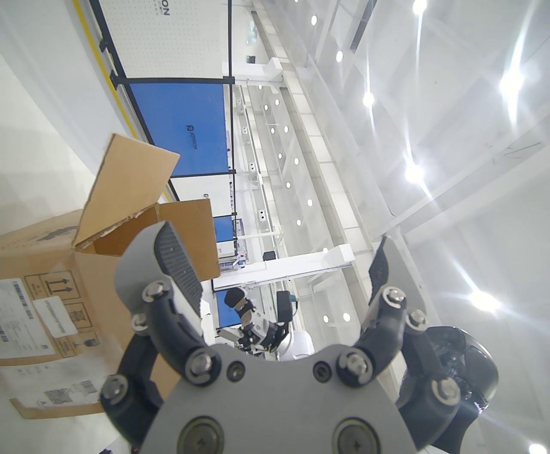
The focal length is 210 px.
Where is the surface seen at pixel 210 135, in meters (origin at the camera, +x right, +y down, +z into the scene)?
(-0.916, -1.184, 2.623)

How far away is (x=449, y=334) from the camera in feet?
1.564

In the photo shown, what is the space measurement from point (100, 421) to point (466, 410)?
0.776m

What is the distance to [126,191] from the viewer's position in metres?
0.269

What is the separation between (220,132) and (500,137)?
4.179m

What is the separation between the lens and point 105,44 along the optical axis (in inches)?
64.64

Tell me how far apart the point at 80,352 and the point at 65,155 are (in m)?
0.401

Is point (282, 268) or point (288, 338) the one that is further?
point (282, 268)

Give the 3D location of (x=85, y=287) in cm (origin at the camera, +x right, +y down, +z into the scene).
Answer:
(-20.8, 6.5, 20.6)

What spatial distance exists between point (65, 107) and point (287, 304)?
6.135ft

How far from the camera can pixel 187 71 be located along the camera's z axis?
1957mm

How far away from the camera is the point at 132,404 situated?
0.062 metres

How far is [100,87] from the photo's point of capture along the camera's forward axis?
164.7cm

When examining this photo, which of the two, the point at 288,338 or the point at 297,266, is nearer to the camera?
the point at 288,338

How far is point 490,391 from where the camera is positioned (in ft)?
1.313

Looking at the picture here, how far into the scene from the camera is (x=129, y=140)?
212 millimetres

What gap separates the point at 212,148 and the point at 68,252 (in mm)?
2942

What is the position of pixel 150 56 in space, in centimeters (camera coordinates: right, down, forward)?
(-122.2, -158.3, 178.9)

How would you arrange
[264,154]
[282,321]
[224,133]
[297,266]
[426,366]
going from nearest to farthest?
[426,366], [282,321], [224,133], [297,266], [264,154]

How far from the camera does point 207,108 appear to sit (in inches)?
90.99

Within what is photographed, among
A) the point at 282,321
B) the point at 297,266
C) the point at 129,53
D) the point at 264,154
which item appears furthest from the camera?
the point at 264,154

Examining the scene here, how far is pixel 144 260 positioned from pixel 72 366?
0.933 feet
